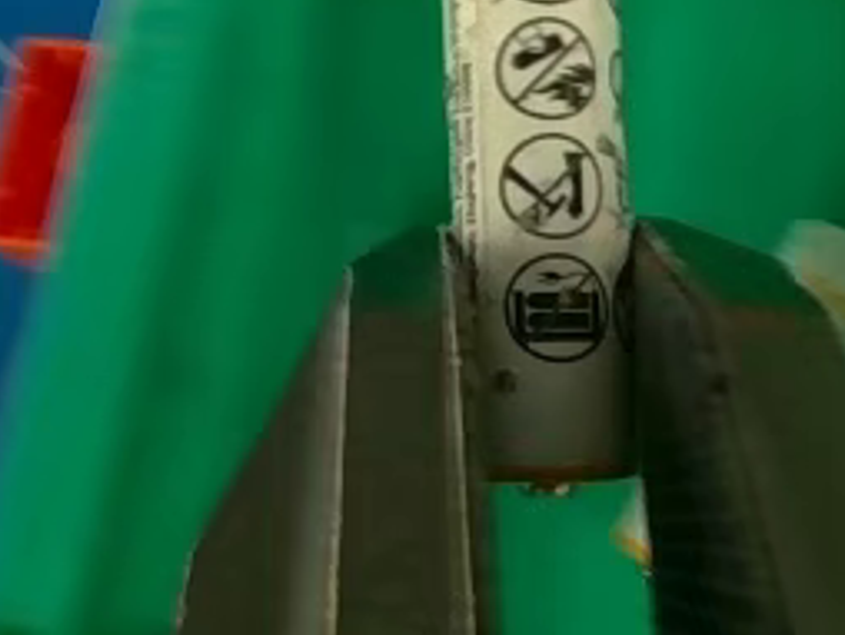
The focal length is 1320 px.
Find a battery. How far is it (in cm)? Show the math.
Position in the image: (523, 137)
Edges: (449, 171), (622, 161)
Apparent size = sqrt((622 - 449)^2 + (171 - 161)^2) = 173 px
Physical size: about 1.2 cm
Depth = focal length * physical size / apparent size = 1320 * 1.2 / 173 = 9.2 cm
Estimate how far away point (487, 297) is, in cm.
9.2
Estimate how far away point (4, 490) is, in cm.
12.2
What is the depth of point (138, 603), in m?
0.125
